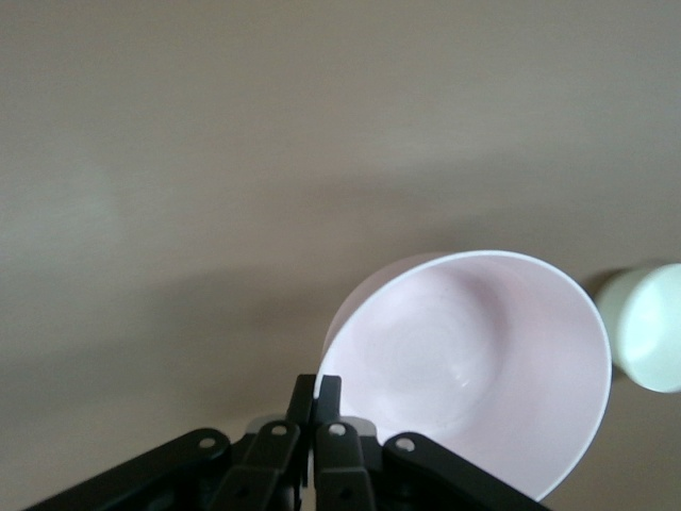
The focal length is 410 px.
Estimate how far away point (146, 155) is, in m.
0.300
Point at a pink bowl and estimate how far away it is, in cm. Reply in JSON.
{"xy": [479, 373], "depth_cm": 19.4}
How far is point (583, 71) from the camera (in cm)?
37.2
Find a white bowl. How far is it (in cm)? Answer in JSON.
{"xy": [649, 341], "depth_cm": 37.2}
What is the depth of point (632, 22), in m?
0.377
